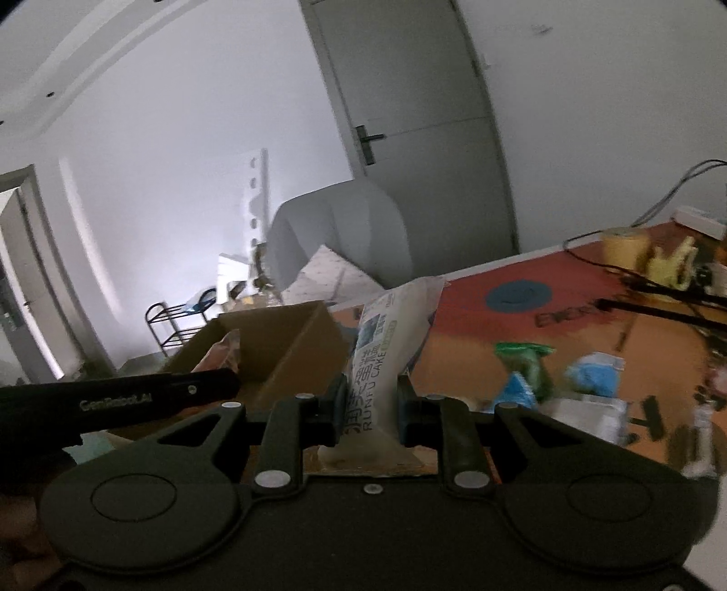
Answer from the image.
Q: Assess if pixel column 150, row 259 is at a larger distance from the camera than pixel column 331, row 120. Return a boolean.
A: true
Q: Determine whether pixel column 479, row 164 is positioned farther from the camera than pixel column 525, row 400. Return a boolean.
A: true
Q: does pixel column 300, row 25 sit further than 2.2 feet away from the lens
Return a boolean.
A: true
